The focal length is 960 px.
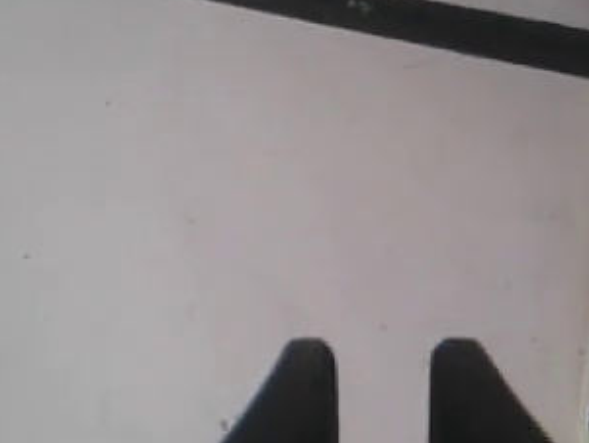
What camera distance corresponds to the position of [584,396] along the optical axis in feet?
0.79

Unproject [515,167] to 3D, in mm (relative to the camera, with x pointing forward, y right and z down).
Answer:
(243, 57, -14)

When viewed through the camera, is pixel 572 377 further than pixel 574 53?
Yes

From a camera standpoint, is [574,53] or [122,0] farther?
[122,0]

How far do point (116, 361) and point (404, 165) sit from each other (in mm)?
90

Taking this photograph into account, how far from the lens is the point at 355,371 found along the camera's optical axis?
250 millimetres

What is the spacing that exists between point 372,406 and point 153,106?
96 millimetres

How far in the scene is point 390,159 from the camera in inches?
9.71

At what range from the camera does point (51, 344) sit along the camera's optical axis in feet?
0.85

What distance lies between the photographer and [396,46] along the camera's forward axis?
0.804 ft

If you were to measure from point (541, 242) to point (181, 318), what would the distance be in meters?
0.10

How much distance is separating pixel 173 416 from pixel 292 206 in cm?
6.2

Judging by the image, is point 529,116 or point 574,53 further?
point 529,116

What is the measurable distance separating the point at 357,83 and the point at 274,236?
1.77 inches

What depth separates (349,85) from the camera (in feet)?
0.81

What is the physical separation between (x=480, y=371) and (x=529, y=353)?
0.14 metres

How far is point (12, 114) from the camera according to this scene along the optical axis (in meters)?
0.26

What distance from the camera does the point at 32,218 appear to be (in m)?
0.26

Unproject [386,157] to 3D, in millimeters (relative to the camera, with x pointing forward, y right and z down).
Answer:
(247, 24, -16)

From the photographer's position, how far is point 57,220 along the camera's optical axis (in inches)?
10.12

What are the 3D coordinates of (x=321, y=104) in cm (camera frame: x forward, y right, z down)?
(24.8, 0.7, -3.0)
